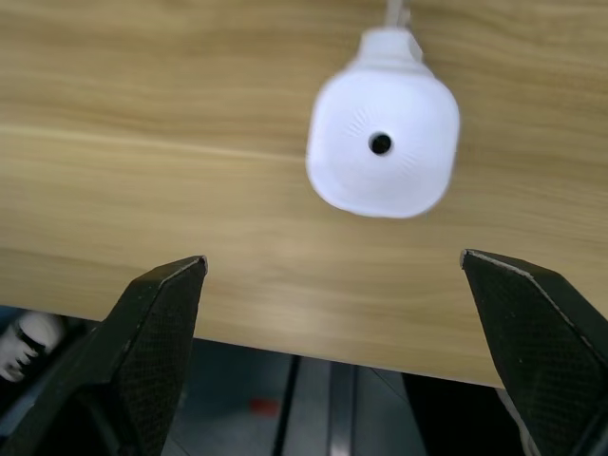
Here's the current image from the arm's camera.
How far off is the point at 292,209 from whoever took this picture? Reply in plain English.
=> 20.0 centimeters or so.
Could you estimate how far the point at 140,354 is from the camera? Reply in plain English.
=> Around 6.4 centimeters.
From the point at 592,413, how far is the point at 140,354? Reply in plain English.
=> Around 7.7 centimeters, point to point.
